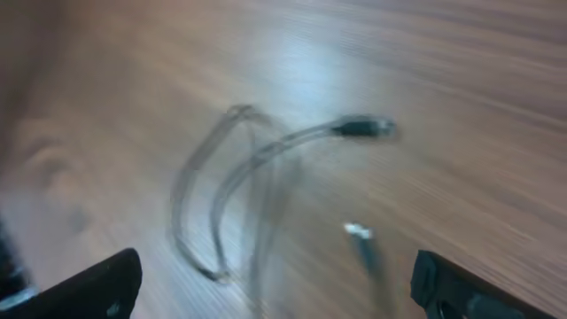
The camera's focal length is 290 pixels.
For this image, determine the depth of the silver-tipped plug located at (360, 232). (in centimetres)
roughly 22.5 cm
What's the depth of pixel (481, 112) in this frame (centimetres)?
roughly 19.4 cm
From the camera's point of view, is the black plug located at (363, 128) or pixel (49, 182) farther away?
pixel (49, 182)
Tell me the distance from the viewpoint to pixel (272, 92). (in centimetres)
roughly 27.4 cm
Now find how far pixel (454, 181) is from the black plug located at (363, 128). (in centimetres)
roughly 7.5 cm
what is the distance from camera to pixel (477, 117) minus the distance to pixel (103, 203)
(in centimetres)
roughly -19.4 cm
